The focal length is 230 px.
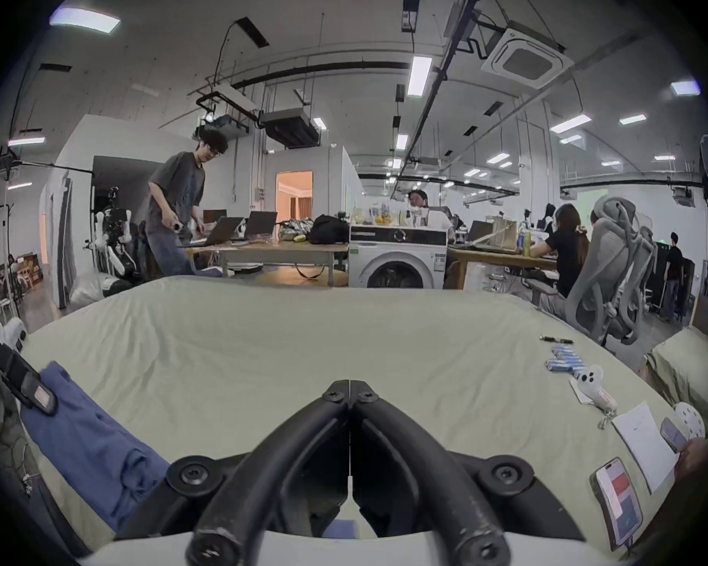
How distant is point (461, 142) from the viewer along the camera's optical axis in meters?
7.235

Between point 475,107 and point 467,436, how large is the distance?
8.565 m

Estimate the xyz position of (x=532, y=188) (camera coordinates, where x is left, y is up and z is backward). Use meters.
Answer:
(-4.750, 2.493, -4.414)

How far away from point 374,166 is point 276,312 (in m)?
8.648

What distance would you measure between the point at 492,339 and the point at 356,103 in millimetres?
8103

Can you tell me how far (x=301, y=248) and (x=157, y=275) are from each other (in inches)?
167.94

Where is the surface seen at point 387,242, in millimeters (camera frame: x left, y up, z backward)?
(-191, 231, -1261)

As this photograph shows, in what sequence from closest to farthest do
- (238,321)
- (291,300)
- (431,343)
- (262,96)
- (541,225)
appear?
(431,343) < (238,321) < (291,300) < (541,225) < (262,96)

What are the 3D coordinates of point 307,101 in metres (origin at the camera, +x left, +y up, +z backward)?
(1.464, 5.839, -5.578)

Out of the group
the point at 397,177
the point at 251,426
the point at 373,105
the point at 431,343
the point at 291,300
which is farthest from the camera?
the point at 397,177

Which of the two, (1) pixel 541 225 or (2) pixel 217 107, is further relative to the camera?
(2) pixel 217 107

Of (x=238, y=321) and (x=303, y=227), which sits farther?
(x=303, y=227)

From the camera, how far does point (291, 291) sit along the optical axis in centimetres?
94.1

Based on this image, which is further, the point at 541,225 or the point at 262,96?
the point at 262,96

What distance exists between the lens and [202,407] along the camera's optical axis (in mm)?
274

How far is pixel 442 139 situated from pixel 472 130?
134.2 cm

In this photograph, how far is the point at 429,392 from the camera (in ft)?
1.163

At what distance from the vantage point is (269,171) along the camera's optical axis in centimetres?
568.4

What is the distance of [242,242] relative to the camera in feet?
3.862

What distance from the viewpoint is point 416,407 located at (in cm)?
32.2

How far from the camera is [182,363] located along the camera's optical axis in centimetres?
36.6

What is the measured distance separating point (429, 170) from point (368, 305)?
871.5cm

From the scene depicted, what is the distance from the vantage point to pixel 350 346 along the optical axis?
51.1cm
